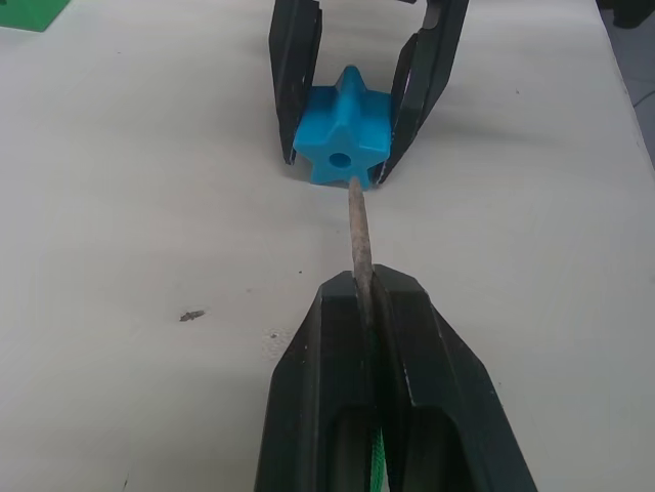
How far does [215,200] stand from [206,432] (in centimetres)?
7.6

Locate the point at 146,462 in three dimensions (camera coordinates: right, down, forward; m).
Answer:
(-0.046, 0.056, 0.101)

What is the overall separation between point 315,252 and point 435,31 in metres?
0.082

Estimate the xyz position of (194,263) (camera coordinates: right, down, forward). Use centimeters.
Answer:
(-4.3, 0.6, 13.1)

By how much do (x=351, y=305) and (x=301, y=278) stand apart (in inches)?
2.29

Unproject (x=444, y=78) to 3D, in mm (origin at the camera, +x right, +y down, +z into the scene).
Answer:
(40, -56, 137)

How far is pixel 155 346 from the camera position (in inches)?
4.62

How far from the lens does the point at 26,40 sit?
193 millimetres

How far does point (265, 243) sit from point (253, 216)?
0.012 meters

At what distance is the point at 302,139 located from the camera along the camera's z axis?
0.447 ft

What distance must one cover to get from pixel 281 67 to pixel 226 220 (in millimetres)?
55

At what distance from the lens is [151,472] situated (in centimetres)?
10.0

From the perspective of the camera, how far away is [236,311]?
0.123 metres

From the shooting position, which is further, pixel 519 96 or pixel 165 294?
pixel 519 96

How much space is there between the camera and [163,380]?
11.2cm

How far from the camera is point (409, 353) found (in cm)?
6.4

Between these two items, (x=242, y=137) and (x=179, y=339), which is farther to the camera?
(x=242, y=137)

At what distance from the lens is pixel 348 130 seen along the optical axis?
0.131 meters

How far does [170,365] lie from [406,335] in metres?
0.078

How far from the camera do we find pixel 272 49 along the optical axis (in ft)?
0.443
